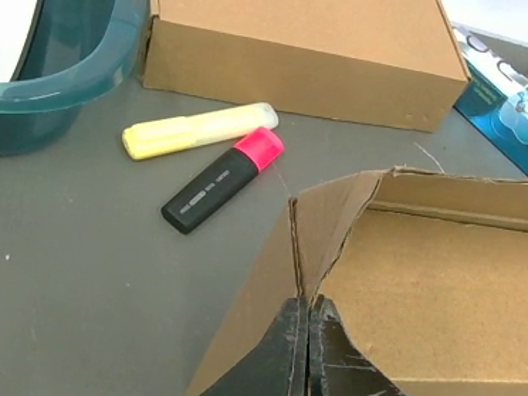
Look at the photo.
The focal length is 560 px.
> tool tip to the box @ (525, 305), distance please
approximately 8.3 cm
